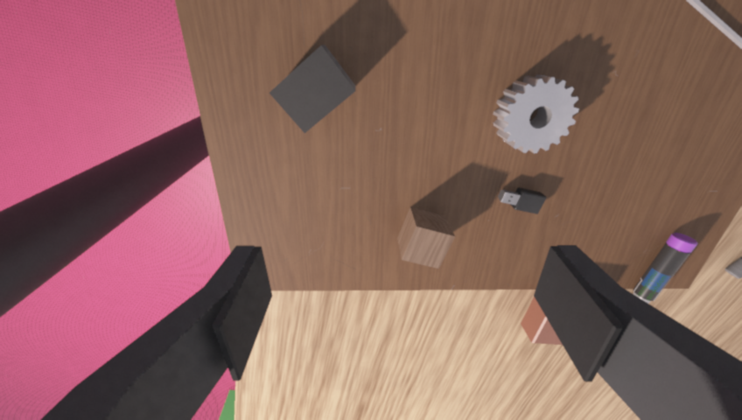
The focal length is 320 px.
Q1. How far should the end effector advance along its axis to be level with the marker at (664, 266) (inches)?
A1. 4.6 inches

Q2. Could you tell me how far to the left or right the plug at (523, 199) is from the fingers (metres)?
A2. 0.098 metres right

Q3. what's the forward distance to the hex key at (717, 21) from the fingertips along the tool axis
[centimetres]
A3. 13.2 centimetres

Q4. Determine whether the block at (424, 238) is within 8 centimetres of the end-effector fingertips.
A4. no

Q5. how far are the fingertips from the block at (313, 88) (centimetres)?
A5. 11.9 centimetres

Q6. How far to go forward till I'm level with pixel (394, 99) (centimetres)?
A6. 12.6 centimetres

